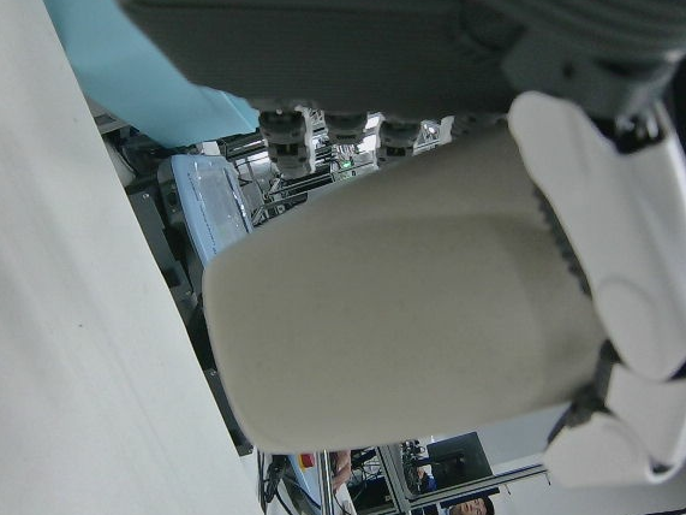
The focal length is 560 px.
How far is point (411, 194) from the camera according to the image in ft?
0.376

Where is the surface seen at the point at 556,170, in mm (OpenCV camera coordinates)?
(30, -12, 78)

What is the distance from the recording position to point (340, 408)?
11.5 cm

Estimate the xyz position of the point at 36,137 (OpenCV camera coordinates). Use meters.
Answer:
(-0.192, -0.075, 0.346)

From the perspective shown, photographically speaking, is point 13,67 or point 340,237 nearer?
point 340,237

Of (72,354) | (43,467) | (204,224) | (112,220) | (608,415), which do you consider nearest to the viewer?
(608,415)

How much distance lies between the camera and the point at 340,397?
0.374 ft

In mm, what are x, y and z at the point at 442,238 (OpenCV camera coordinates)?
(20, -4, 109)

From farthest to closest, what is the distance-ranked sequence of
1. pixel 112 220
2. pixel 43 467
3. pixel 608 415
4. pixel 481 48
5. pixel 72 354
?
pixel 112 220
pixel 72 354
pixel 43 467
pixel 608 415
pixel 481 48

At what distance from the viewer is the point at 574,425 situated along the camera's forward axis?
4.10 inches

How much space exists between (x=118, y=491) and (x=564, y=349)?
1.010 feet

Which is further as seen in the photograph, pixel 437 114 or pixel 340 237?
pixel 340 237

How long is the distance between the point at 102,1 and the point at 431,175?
0.389m

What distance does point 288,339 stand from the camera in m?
0.115

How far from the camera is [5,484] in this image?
248 millimetres

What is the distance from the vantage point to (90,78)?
1.570 ft

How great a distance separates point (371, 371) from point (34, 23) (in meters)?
0.395

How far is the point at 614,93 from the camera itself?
66 mm

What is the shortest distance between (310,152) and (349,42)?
0.090 metres

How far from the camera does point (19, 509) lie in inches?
9.92

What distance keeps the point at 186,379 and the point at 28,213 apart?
19.9 centimetres

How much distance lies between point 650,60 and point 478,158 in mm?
52
